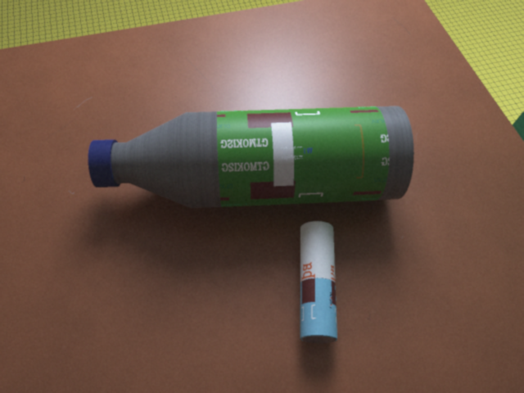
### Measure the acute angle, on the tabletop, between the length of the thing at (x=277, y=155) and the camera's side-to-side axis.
around 4 deg

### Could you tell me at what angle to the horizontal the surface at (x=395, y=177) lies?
around 63 deg

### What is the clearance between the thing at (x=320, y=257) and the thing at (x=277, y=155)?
around 1.3cm

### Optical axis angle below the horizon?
around 60 deg

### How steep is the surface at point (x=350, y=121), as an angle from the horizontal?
around 6 deg

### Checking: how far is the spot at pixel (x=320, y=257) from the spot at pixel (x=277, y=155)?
around 6.6cm

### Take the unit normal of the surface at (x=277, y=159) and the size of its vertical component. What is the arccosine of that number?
around 37 deg

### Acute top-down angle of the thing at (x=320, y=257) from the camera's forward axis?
around 1 deg

